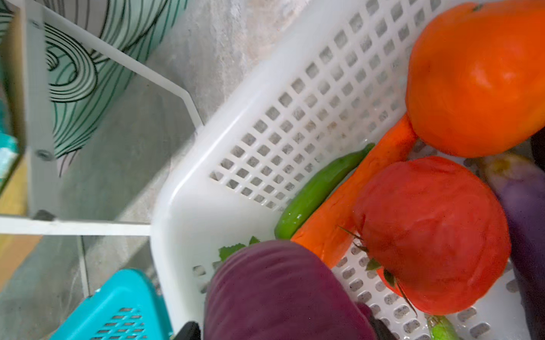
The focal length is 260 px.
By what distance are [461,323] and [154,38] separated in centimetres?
51.2

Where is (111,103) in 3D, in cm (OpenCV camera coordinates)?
(-27.4, -10.5, 46.1)

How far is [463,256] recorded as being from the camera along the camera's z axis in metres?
0.102

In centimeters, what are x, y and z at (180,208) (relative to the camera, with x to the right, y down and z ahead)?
(-5.7, 2.3, 16.3)

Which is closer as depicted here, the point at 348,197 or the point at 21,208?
the point at 21,208

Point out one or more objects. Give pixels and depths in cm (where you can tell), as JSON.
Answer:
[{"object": "purple onion", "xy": [277, 279], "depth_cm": 7.6}, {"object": "carrot", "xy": [352, 196]}, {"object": "white basket", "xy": [262, 128], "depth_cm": 15.9}]

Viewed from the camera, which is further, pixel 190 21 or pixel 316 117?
pixel 190 21

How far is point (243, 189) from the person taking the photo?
184 mm

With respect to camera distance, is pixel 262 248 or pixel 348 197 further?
pixel 348 197

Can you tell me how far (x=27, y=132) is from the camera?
146mm

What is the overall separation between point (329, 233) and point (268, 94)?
0.092 meters

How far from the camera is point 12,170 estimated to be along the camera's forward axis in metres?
0.143

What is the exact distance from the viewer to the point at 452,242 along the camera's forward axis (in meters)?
0.103

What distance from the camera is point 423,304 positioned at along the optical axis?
0.115 m

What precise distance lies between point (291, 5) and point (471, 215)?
0.268 meters

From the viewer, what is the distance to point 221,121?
152 millimetres

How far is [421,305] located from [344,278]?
0.248ft

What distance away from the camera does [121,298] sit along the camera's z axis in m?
0.176
